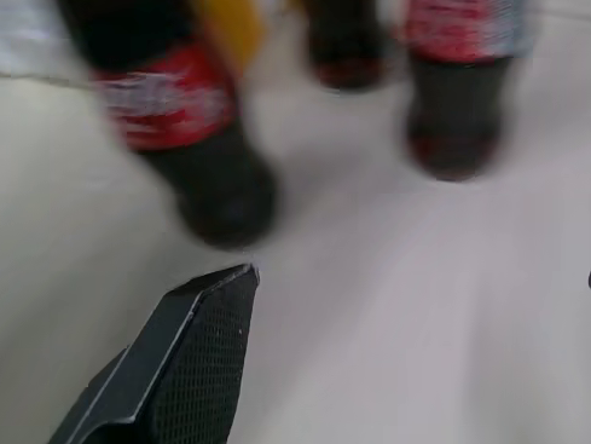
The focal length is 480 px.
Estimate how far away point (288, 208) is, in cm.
26.3
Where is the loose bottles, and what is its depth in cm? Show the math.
Location: (184, 120)
Edges: (113, 121), (227, 65)
Size in pixels = √((227 - 113)² + (121 - 65)²) = 127 px
Actual size ≈ 4.7 cm
Depth = focal length · actual size / size in pixels = 480 · 4.7 / 127 = 17.8 cm
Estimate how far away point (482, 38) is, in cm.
18.3
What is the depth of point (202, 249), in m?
0.254
